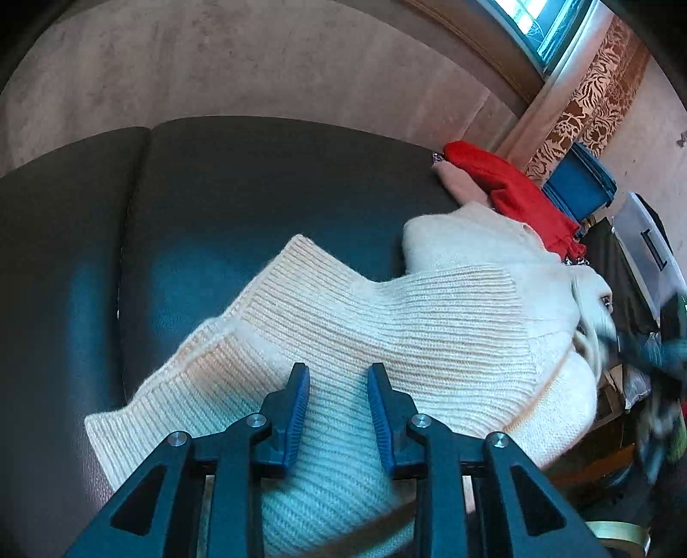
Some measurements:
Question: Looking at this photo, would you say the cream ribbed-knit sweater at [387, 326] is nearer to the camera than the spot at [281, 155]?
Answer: Yes

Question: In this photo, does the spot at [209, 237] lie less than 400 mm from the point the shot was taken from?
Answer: Yes

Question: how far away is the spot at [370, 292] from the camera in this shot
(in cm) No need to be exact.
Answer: 16 cm

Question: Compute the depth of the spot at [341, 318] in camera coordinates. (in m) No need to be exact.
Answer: 0.14 m

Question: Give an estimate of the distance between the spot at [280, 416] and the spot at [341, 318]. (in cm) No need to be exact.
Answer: 7 cm

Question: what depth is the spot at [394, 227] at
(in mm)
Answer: 270 mm

